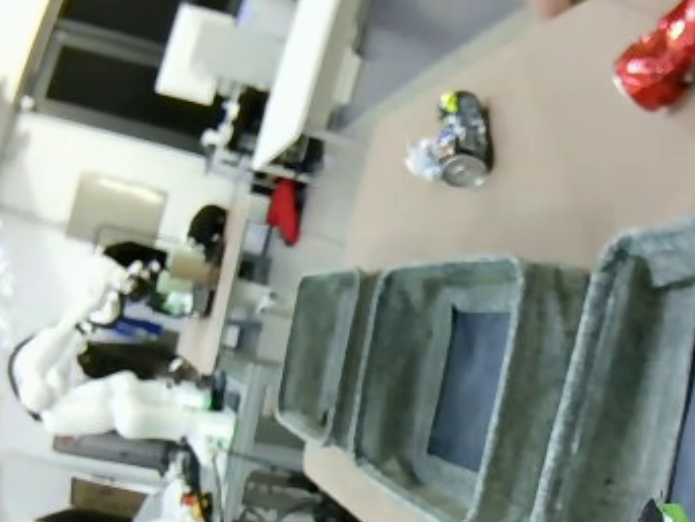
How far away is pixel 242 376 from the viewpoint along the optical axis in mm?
2566

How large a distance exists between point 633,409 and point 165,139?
5.87m

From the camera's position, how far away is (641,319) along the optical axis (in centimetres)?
46.5

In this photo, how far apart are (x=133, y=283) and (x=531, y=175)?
2.24 meters

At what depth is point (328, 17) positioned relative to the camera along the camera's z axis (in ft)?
7.17

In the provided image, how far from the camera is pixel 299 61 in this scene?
233.6cm

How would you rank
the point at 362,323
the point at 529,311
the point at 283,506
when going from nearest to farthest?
1. the point at 529,311
2. the point at 362,323
3. the point at 283,506

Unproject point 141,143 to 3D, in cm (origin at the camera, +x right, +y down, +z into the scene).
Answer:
(-172.4, -100.2, 600.7)

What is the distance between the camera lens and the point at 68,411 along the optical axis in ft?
7.48

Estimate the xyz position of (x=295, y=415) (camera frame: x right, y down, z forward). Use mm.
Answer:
(-80, 230, 1096)

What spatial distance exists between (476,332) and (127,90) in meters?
5.48

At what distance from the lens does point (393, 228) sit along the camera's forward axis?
1.05m

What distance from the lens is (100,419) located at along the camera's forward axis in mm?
2328

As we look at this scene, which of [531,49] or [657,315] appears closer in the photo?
[657,315]

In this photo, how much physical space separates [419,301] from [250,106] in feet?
13.20

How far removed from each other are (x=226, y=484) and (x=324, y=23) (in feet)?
4.90

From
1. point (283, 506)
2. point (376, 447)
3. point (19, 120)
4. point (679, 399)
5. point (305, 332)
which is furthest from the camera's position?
point (19, 120)

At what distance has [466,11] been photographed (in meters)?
3.13

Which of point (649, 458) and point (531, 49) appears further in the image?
point (531, 49)

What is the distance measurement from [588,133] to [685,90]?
0.410 feet

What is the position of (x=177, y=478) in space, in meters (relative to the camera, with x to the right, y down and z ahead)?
(-0.670, 0.828, 2.742)

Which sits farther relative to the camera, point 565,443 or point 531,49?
point 531,49

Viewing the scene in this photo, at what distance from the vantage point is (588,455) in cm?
44.6
